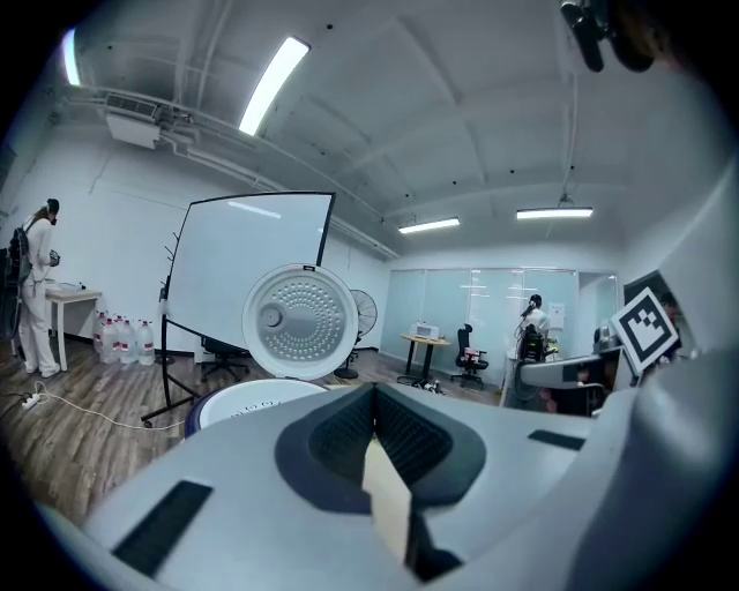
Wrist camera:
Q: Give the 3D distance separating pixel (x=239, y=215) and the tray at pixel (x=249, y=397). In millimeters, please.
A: roughly 1011 mm
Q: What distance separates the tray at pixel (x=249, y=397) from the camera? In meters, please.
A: roughly 0.266 m
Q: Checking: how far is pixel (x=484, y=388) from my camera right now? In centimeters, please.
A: roughly 256.2 cm
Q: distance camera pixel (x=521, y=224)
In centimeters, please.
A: roughly 279.8 cm
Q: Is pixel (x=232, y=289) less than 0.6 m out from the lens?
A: no
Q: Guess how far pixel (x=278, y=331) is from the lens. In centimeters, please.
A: roughly 36.5 cm
